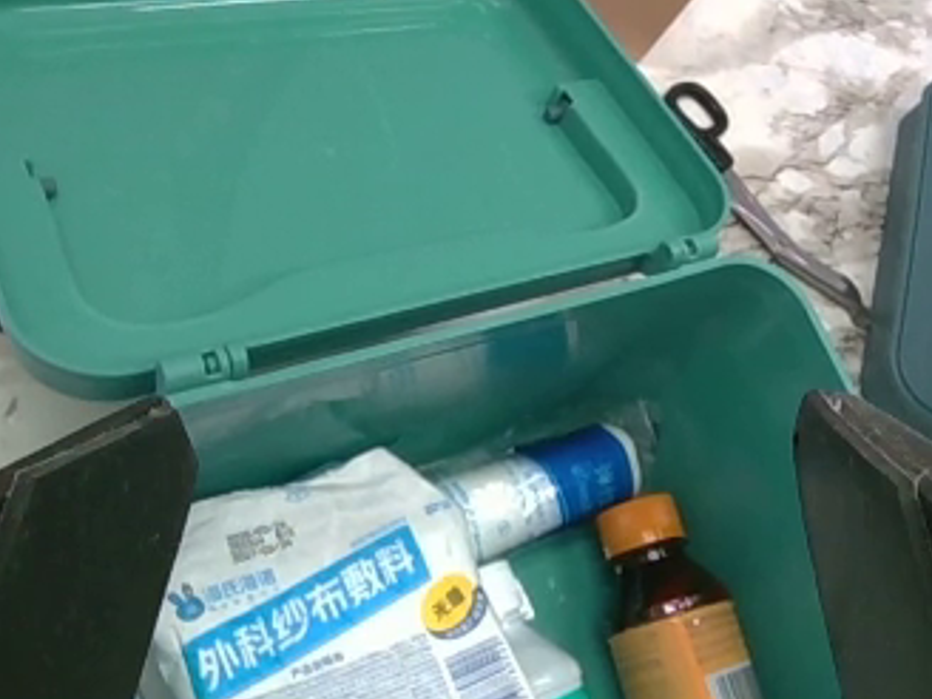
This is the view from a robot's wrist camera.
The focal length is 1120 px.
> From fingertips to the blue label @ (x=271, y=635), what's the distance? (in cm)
15.5
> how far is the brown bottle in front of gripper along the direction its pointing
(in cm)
6.0
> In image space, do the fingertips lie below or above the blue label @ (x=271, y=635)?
Above.
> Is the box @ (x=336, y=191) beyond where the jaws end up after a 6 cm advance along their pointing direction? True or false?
True.
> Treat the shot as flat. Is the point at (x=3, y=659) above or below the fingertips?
Below.
